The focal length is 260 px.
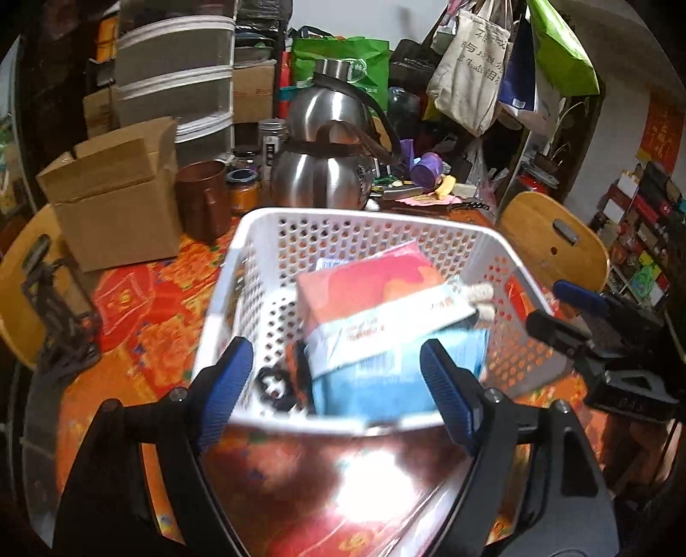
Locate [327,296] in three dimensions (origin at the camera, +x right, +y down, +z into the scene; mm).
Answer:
(-7, 22, 229)

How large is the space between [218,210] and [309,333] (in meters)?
0.272

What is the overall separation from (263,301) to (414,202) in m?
0.373

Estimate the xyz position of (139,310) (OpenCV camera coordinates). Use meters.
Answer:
(-0.270, 0.054, 0.288)

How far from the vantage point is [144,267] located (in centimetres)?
34.4

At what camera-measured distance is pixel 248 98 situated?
69.4 cm

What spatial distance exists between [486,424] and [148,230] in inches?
16.50

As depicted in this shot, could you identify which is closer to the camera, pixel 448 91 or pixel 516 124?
pixel 448 91

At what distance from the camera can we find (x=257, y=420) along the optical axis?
120 mm

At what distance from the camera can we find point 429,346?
0.106 meters

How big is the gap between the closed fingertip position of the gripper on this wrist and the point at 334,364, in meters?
0.060

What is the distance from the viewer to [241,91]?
0.668 meters

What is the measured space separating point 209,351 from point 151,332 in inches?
7.94

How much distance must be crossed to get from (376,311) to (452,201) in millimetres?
437

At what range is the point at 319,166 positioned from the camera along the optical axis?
0.349m

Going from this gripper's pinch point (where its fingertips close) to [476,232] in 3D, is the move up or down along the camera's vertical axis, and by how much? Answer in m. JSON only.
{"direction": "up", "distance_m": 0.083}

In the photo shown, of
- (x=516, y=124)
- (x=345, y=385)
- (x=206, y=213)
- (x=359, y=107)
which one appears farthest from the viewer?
(x=516, y=124)

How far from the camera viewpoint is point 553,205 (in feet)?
1.887

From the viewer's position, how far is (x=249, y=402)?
22.0 cm

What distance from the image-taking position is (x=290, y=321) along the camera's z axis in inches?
11.98

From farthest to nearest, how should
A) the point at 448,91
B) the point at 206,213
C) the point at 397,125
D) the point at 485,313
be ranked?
1. the point at 397,125
2. the point at 448,91
3. the point at 206,213
4. the point at 485,313

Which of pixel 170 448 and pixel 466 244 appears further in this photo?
pixel 466 244

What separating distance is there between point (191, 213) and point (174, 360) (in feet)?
0.757

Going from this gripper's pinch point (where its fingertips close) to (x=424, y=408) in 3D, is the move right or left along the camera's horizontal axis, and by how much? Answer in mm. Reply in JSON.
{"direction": "right", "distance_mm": 75}

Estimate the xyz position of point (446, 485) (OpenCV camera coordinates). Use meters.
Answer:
(0.114, 0.219, 0.184)

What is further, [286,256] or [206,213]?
[206,213]

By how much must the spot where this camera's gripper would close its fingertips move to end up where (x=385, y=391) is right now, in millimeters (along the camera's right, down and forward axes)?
(39, 58, 56)
